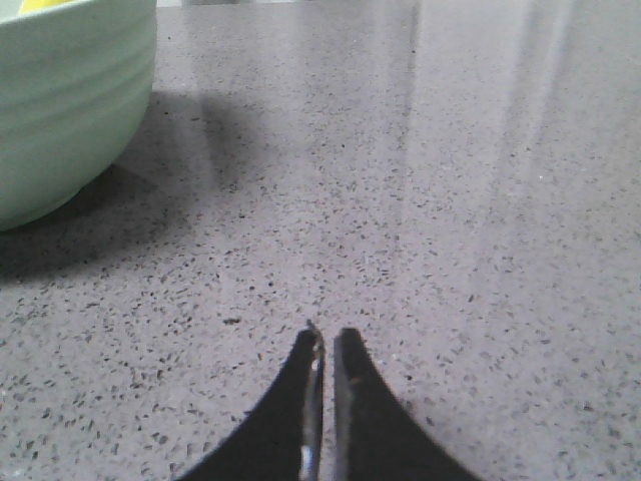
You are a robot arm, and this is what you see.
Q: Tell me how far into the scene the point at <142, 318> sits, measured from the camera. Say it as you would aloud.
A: Seven inches
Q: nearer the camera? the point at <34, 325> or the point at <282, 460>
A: The point at <282, 460>
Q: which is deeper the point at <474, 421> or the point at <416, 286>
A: The point at <416, 286>
